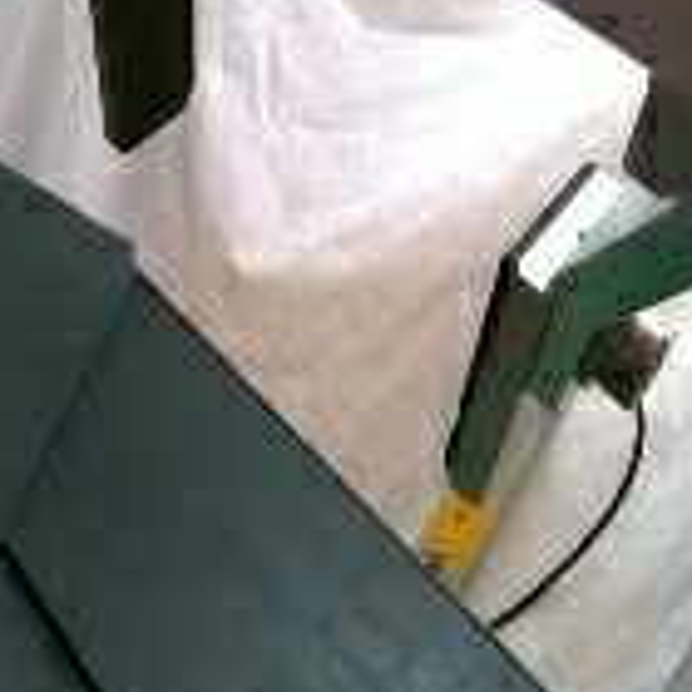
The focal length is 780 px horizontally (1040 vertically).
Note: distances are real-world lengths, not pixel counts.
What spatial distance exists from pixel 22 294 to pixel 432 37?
1.308 ft

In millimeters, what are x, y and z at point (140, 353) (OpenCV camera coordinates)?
(-161, 4, 596)

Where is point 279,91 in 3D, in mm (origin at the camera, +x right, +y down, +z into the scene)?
(-64, -179, 739)

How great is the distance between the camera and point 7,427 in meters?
0.503

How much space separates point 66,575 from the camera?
0.480m

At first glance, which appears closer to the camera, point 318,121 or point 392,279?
point 392,279

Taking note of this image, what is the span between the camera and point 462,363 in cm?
62.5

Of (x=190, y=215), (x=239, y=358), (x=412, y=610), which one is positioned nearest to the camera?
(x=412, y=610)

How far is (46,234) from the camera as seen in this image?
560 mm

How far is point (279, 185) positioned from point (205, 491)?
0.261 metres

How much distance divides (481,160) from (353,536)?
0.263 meters

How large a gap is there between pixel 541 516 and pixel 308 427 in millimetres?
193

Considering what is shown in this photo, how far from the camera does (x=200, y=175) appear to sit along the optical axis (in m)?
0.739

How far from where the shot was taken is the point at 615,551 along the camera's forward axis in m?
0.572

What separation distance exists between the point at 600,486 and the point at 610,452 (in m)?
0.020

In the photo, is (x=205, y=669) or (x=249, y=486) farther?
(x=249, y=486)

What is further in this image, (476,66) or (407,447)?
(476,66)

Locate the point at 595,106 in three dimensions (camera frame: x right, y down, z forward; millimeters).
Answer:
(188, -136, 627)

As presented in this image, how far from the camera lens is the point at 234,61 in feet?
2.488

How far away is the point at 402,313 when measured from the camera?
0.644m

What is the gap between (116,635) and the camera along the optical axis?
462 mm

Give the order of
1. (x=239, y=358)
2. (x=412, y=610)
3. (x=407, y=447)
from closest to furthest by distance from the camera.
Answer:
(x=412, y=610), (x=407, y=447), (x=239, y=358)

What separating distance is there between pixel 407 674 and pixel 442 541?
115mm
